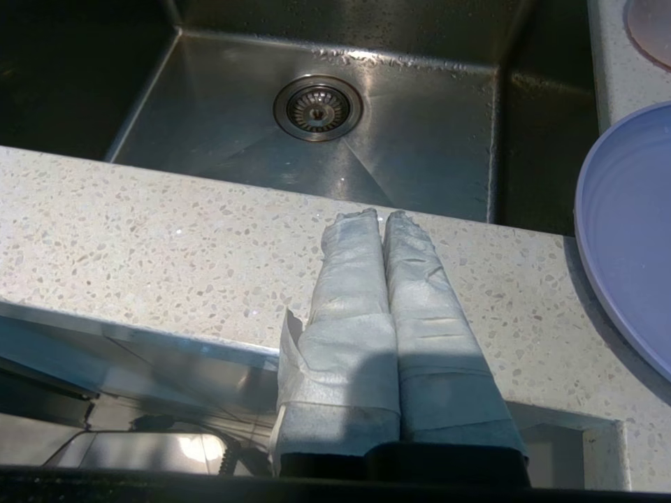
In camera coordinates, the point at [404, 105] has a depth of 24.0 in.
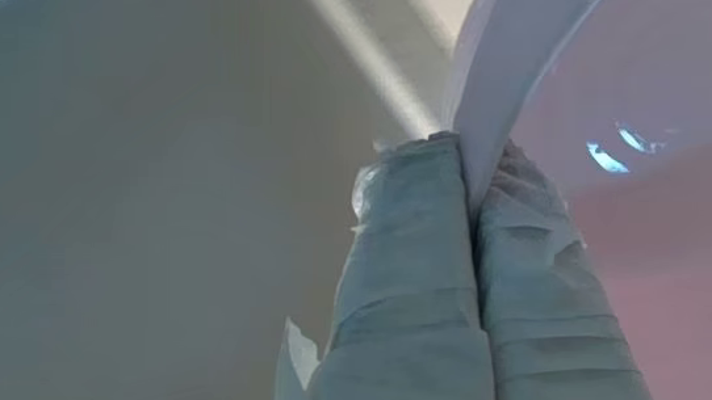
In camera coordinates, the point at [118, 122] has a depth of 20.8 in.
